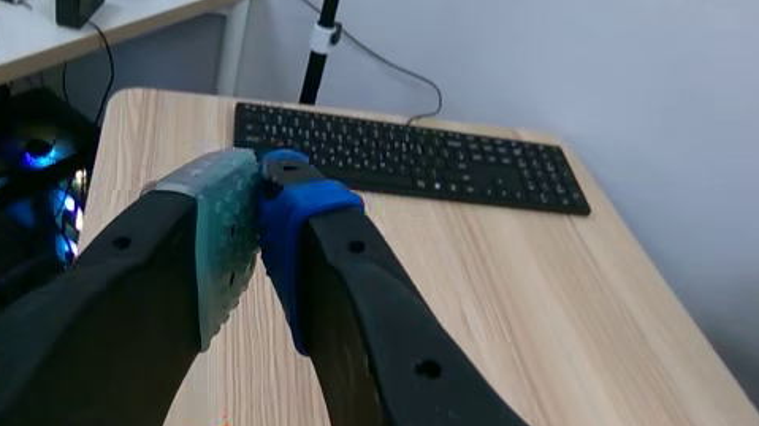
est. length of the black keyboard: 0.41 m
